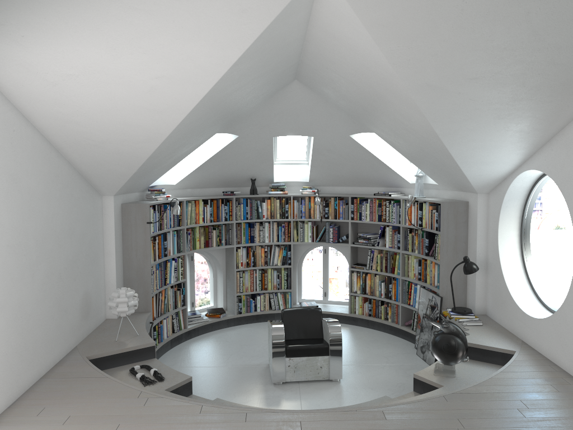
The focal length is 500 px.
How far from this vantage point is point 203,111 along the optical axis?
4.38m

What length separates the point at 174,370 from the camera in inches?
191

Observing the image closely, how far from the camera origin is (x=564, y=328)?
439 cm

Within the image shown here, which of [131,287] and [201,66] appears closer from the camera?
[201,66]

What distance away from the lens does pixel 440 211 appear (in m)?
6.34

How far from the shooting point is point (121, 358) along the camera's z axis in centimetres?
497

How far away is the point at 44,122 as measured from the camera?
4158 millimetres

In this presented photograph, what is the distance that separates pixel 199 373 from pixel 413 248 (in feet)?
10.9

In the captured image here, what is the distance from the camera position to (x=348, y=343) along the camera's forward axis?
702cm

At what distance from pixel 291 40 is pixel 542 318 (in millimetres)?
3514

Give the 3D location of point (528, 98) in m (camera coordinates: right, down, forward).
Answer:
(1.90, -0.80, 3.89)

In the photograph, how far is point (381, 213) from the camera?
7.46 meters

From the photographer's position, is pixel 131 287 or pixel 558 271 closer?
pixel 131 287

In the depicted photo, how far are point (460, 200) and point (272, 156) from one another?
2.73 meters

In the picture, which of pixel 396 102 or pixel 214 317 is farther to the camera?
pixel 214 317

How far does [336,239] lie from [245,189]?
168 centimetres

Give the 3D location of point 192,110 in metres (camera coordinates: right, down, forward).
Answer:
(-0.76, -0.73, 4.04)

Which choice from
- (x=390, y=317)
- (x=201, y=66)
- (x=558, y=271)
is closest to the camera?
(x=201, y=66)

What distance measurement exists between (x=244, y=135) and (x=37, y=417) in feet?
13.7

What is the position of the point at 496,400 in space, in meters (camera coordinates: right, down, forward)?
(1.63, 1.55, 3.84)

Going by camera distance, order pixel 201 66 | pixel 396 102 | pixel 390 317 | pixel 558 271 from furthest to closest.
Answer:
pixel 558 271 → pixel 390 317 → pixel 396 102 → pixel 201 66

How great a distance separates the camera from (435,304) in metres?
6.34

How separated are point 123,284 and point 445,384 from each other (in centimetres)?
392
